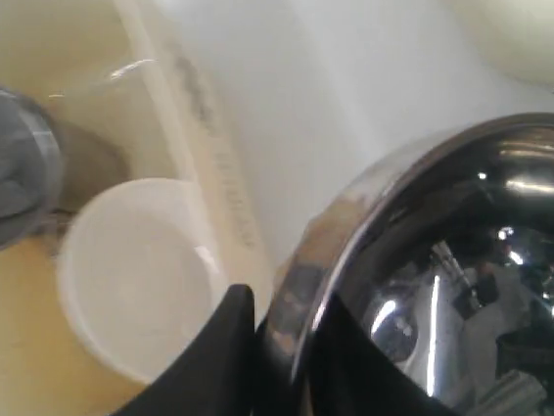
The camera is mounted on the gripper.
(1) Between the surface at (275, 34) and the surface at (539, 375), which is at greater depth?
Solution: The surface at (275, 34) lies farther out.
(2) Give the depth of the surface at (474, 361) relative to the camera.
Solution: Looks like 0.125 m.
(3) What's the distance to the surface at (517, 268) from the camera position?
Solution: 0.131 m or so.
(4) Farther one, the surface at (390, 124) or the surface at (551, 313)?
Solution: The surface at (390, 124) is further.
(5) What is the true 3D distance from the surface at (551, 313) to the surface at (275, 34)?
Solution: About 0.259 m, straight-line.
